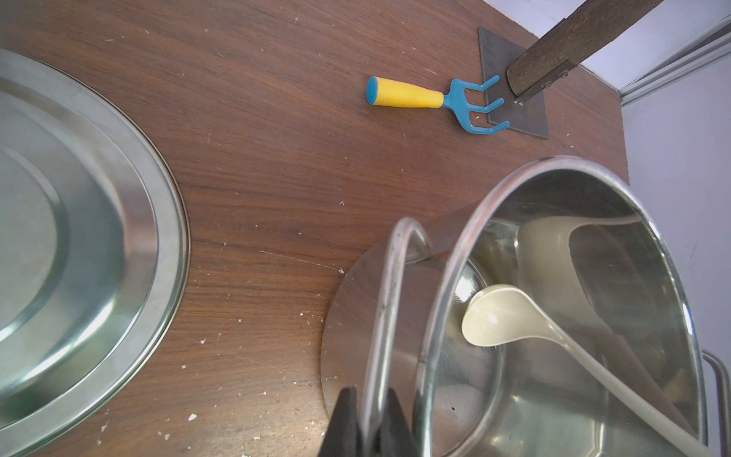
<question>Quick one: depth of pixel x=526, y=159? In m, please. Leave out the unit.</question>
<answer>0.438</answer>
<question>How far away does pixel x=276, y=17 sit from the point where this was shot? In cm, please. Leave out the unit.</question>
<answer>28.4</answer>
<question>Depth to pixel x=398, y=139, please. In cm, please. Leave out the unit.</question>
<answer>32.8</answer>
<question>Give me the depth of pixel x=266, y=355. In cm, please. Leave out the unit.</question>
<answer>23.0</answer>
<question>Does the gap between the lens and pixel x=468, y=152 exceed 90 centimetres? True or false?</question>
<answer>False.</answer>
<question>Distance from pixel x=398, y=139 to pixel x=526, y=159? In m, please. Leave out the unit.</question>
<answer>0.258</answer>
